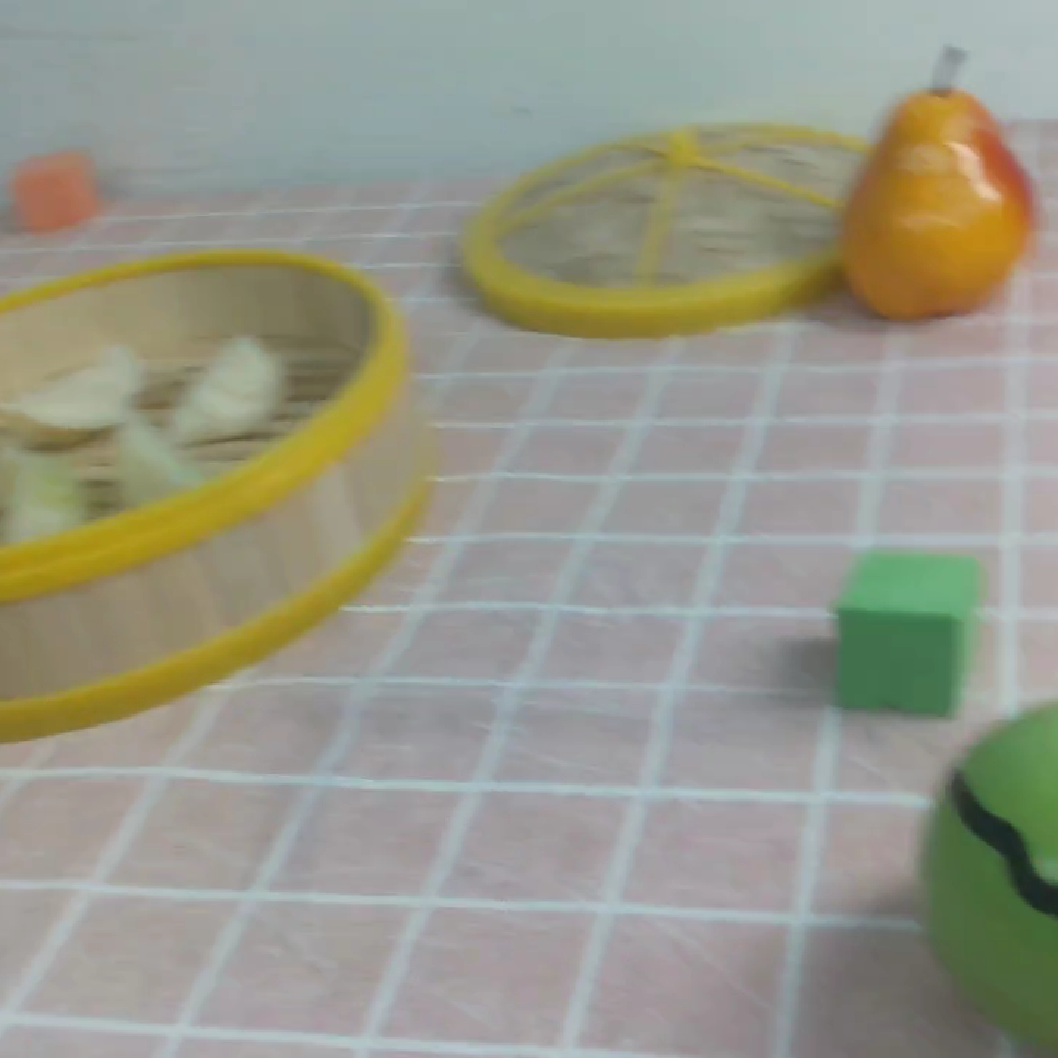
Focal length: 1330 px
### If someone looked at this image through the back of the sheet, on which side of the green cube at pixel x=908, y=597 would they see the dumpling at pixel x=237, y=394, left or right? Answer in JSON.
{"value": "right"}

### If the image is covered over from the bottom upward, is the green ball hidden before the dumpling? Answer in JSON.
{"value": "yes"}

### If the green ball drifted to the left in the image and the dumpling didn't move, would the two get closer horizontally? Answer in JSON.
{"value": "yes"}

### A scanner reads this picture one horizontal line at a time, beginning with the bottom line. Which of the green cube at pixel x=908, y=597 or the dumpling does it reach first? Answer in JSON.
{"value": "the green cube"}

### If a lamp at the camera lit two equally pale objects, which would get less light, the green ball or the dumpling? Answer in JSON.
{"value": "the dumpling"}

